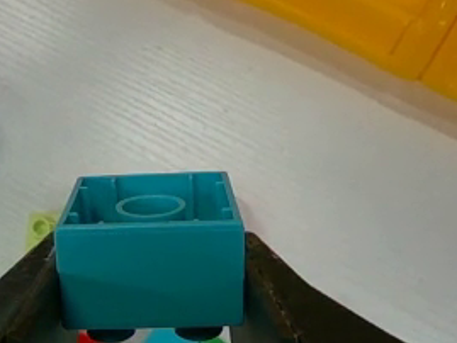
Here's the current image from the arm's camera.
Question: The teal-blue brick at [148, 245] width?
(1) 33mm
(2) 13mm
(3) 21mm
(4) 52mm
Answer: (1)

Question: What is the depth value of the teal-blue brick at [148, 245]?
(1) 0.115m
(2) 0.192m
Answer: (1)

